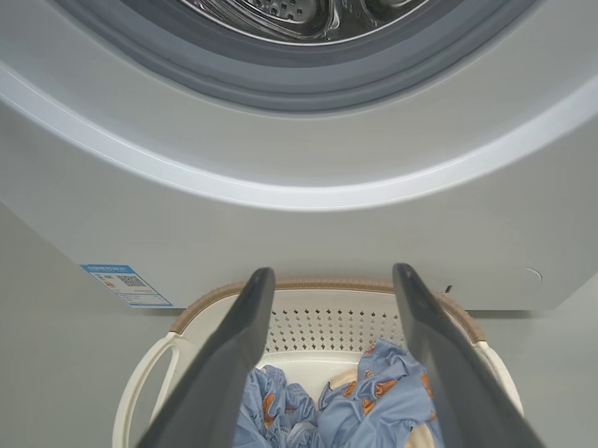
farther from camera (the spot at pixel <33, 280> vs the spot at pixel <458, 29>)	spot at pixel <33, 280>
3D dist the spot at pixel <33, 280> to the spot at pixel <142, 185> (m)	0.410
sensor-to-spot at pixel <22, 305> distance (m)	0.487
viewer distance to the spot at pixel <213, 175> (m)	0.266
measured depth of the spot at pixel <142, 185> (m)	0.260
